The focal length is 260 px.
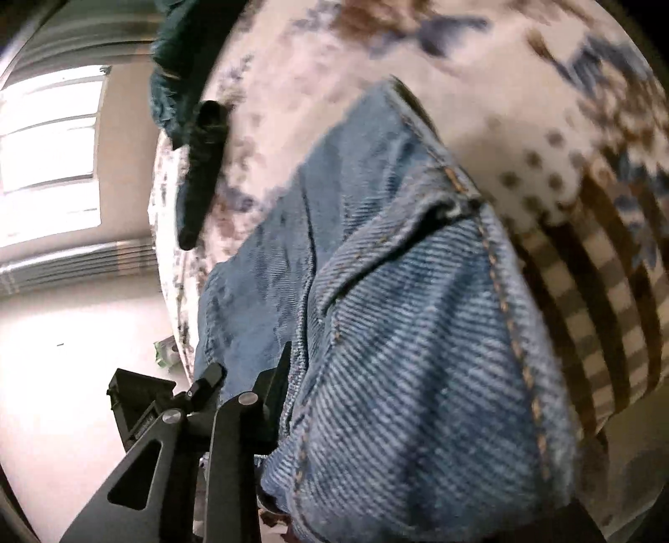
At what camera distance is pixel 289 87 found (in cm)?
22.4

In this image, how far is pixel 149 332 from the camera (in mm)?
1622

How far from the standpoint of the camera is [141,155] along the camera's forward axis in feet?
4.239

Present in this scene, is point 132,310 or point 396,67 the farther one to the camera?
point 132,310

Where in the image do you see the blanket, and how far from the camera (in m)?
(376, 62), 0.148 m

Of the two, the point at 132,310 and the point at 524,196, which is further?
the point at 132,310

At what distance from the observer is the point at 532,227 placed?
0.332ft

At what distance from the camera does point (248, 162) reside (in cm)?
29.7

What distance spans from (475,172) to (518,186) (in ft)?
0.087

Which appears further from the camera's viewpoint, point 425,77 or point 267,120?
point 267,120

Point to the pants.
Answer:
[418, 334]

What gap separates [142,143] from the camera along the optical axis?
1.222 metres

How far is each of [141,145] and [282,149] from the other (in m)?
1.796

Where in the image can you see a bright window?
[50,158]

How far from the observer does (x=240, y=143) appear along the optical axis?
310mm

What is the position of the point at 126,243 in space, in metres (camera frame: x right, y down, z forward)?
(-1.787, -0.336, 1.693)

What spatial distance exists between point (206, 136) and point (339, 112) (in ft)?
0.781

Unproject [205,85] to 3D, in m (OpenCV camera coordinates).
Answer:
(-0.320, -0.500, 0.450)

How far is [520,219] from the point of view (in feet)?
0.347

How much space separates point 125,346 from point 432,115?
7.234 feet
